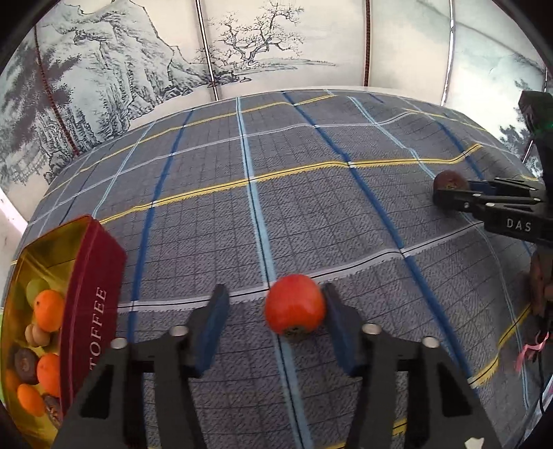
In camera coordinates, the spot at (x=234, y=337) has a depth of 11.3 cm.
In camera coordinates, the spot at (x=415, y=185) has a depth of 18.0 cm.
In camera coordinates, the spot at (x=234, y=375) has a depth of 9.9 cm.
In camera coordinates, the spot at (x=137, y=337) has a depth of 11.2 cm.
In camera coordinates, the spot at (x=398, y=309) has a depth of 11.1 cm.
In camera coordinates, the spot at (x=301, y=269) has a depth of 13.7 cm.
